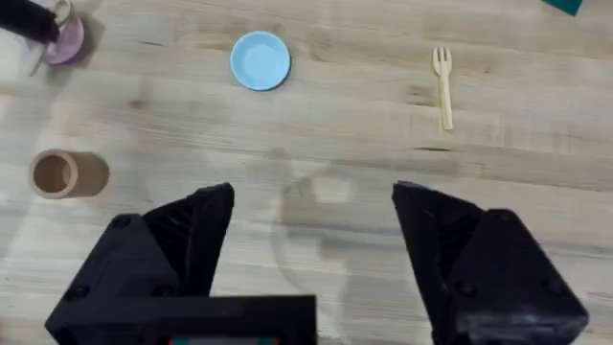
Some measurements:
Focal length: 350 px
Looking at this photo, what's the depth of the tan container at (70, 172)?
Answer:
Approximately 44.0 cm
Depth reading at the fork at (442, 85)?
Answer:
Approximately 47.8 cm
I want to know how far the point at (34, 116) is from the fork at (442, 85).
Answer:
Approximately 54.8 cm
Range to the point at (475, 70)?
Answer:
Approximately 48.4 cm
I want to know how far the point at (34, 116) is from the camera.
Answer:
Approximately 46.2 cm
Could you estimate how far the point at (11, 238) is from the camera?
Answer:
Approximately 45.6 cm
Estimate the camera's range to the point at (309, 279).
Answer:
Approximately 46.6 cm
Guess how far the point at (351, 45) is from the lens.
Answer:
Approximately 48.0 cm
